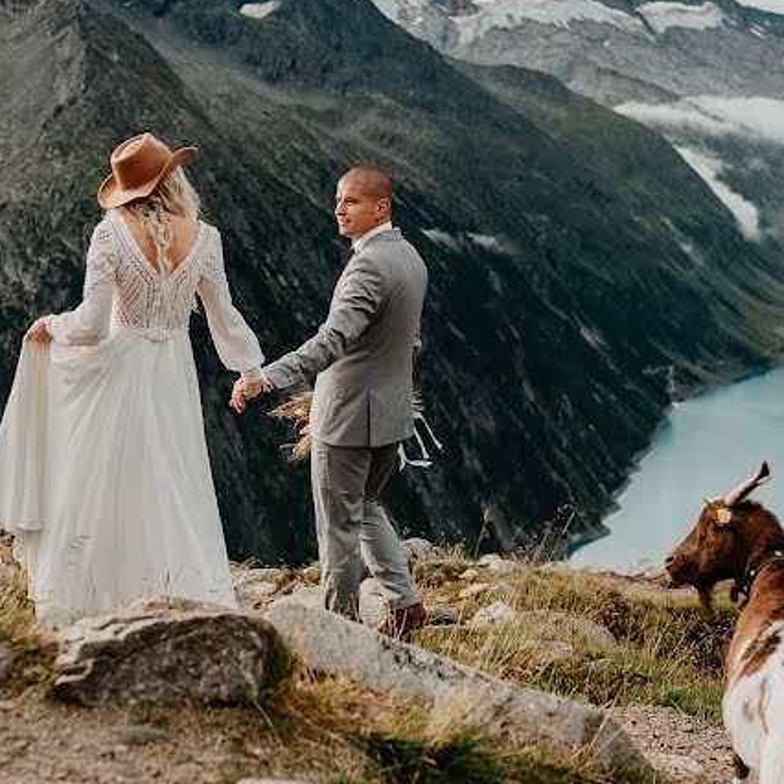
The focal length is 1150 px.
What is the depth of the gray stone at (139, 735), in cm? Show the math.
Endpoints: (116, 736), (167, 733)
Physical size ≈ 28.5 cm
Size in the image = √((167 − 116)² + (736 − 733)²) = 51 px
Distance = focal length × physical size / size in the image = 1150 × 28.5 / 51 = 642.6 cm
